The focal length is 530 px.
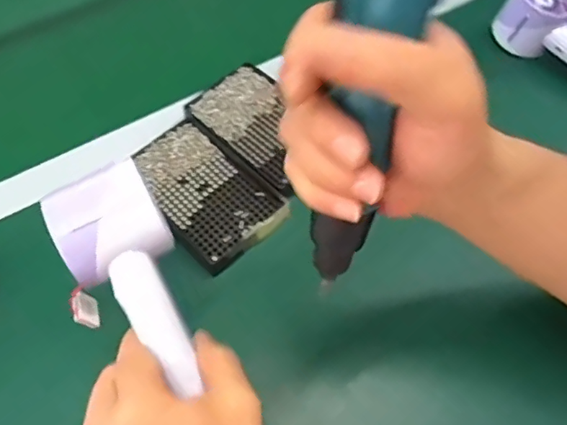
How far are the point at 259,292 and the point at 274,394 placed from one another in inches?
4.18

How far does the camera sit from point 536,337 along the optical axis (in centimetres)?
50.0

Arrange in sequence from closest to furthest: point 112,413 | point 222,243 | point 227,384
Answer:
point 112,413 < point 227,384 < point 222,243

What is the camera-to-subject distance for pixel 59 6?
85.9 cm

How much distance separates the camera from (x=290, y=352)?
1.809 ft

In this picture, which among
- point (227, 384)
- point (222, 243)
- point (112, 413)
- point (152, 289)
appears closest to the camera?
point (112, 413)

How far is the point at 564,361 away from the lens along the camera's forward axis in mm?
494

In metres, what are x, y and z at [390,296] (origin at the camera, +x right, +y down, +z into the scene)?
(0.107, 0.085, 0.542)

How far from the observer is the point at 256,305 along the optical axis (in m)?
0.545

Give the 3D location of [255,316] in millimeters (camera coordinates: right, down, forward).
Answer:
(-29, 107, 545)

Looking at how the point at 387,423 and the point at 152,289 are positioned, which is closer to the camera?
the point at 152,289

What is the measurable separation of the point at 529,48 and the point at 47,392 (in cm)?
57.6

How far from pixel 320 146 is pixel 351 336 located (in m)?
0.361

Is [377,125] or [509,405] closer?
[377,125]

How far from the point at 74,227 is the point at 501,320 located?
400 millimetres

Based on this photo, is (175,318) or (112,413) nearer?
(112,413)

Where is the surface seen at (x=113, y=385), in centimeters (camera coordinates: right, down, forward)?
(-9.1, 9.3, 27.9)

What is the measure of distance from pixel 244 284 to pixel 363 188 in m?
0.328

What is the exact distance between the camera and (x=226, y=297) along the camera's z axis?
1.772 feet

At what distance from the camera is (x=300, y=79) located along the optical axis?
208mm

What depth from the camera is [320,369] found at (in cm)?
55.3

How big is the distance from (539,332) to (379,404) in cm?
17.0

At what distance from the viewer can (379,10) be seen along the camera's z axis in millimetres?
210
